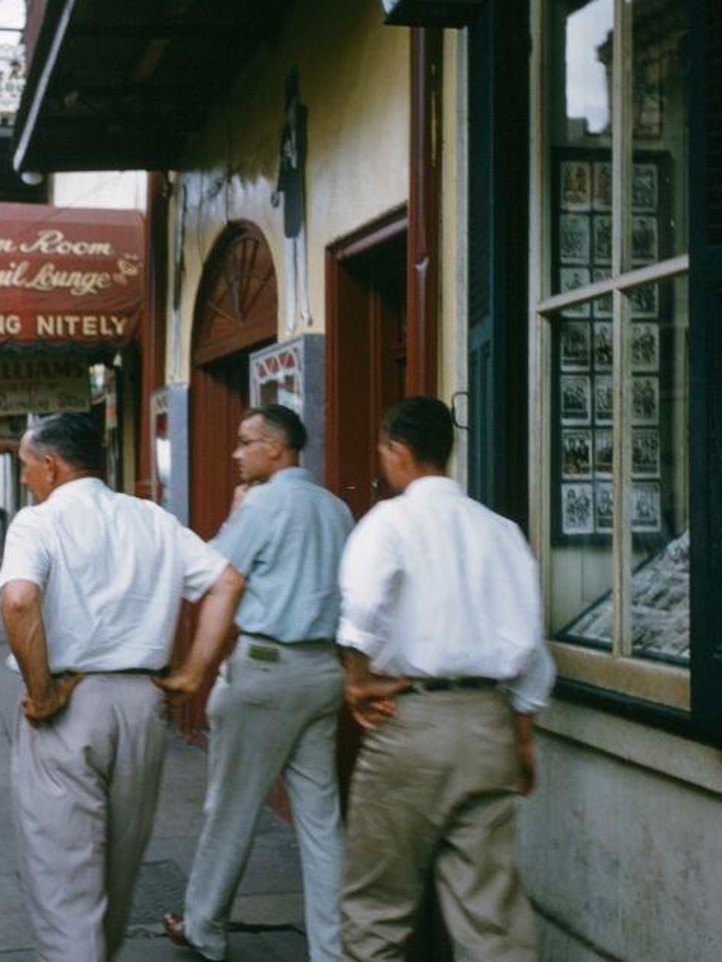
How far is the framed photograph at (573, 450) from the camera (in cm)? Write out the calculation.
Endpoints: (576, 427), (576, 478)
True size ≈ 15.7 cm
Apparent size = 478 − 427 = 51 px
Focal length ≈ 1570 px
Distance = focal length × true size ÷ apparent size = 1570 × 15.7 ÷ 51 = 483.3 cm
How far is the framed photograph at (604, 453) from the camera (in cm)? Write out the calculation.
Endpoints: (603, 427), (603, 474)
True size ≈ 13.8 cm
Apparent size = 474 − 427 = 47 px
Distance = focal length × true size ÷ apparent size = 1570 × 13.8 ÷ 47 = 461.0 cm
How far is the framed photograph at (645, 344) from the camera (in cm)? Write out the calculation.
Endpoints: (646, 322), (643, 372)
True size ≈ 13.7 cm
Apparent size = √((646 − 643)² + (372 − 322)²) = 50 px
Distance = focal length × true size ÷ apparent size = 1570 × 13.7 ÷ 50 = 430.2 cm
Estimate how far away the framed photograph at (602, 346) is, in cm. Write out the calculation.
Endpoints: (602, 322), (602, 372)
True size ≈ 14.7 cm
Apparent size = 372 − 322 = 50 px
Distance = focal length × true size ÷ apparent size = 1570 × 14.7 ÷ 50 = 461.6 cm
